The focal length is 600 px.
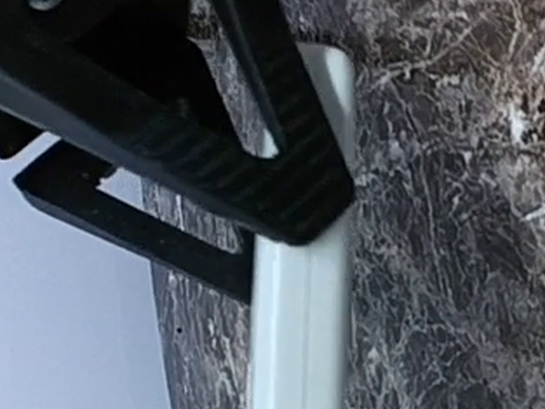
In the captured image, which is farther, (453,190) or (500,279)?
(453,190)

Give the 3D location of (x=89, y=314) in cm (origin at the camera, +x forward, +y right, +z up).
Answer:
(67.9, -21.8, -12.6)

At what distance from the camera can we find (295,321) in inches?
3.87

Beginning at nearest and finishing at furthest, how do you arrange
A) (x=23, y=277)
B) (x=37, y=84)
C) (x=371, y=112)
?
(x=37, y=84) < (x=371, y=112) < (x=23, y=277)

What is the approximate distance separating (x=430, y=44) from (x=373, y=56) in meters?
0.05

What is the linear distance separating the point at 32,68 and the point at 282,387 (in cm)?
6.6

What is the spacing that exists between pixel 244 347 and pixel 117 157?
14.97 inches

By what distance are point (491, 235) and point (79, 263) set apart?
56.6 centimetres

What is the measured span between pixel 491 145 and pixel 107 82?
7.46 inches

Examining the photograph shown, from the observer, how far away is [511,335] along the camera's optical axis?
0.23 m

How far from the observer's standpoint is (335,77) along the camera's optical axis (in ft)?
0.37

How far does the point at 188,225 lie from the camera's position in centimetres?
57.9

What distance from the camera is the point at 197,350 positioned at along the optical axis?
557mm

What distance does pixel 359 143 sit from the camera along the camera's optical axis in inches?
12.81

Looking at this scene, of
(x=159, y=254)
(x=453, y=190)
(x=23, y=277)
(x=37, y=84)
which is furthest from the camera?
(x=23, y=277)

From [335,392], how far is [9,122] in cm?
11.0

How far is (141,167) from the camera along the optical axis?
9.8 cm

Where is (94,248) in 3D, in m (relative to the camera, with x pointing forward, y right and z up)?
(0.714, -0.219, -0.051)

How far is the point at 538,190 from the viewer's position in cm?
21.8

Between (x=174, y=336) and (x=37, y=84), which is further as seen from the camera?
(x=174, y=336)

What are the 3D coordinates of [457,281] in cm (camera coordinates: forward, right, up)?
(25.7, 8.3, -3.4)

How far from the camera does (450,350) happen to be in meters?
0.26
